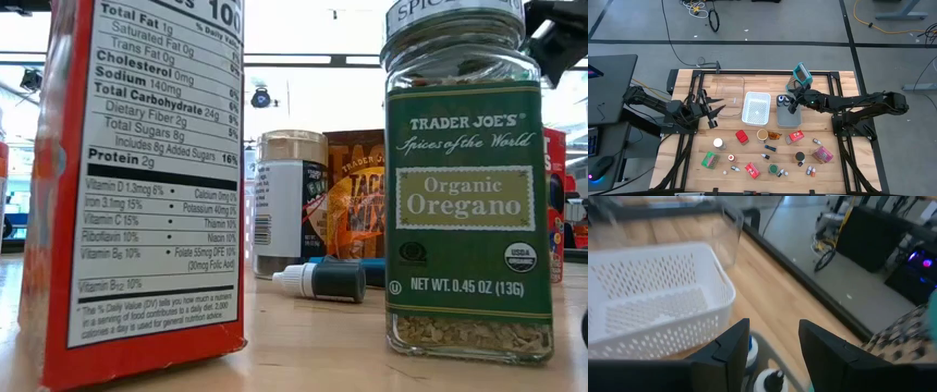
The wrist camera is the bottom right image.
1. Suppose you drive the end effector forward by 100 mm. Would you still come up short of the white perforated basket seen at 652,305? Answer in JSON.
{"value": true}
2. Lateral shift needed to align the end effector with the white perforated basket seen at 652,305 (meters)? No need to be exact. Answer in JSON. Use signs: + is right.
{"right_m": -0.19}
